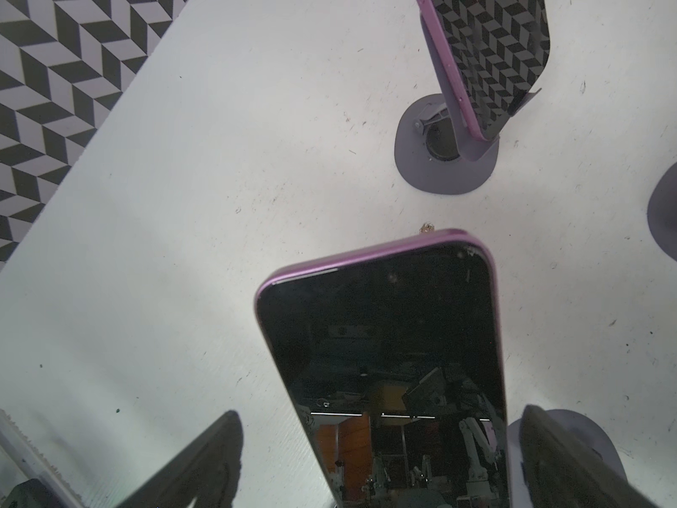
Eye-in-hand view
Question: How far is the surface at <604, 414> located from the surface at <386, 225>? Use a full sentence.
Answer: The real-world distance between the surface at <604, 414> and the surface at <386, 225> is approximately 194 mm.

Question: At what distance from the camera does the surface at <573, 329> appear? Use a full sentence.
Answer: From the look of it, the surface at <573, 329> is 187 mm from the camera.

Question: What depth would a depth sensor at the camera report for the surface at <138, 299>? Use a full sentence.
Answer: The range from the camera to the surface at <138, 299> is 271 mm.

